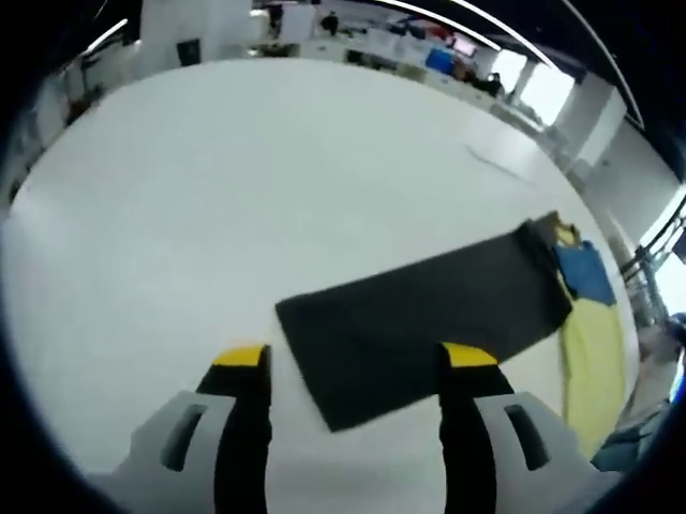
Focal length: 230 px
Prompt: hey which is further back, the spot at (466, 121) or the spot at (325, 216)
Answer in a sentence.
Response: Seen from the camera, of the spot at (466, 121) and the spot at (325, 216) the further one is the spot at (466, 121).

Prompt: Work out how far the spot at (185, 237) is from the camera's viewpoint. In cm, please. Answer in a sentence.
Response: From the viewpoint of this photo, the spot at (185, 237) is 14.4 centimeters away.

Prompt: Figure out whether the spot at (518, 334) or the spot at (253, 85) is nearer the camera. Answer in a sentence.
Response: Of the spot at (253, 85) and the spot at (518, 334), nearest the camera position is the spot at (518, 334).

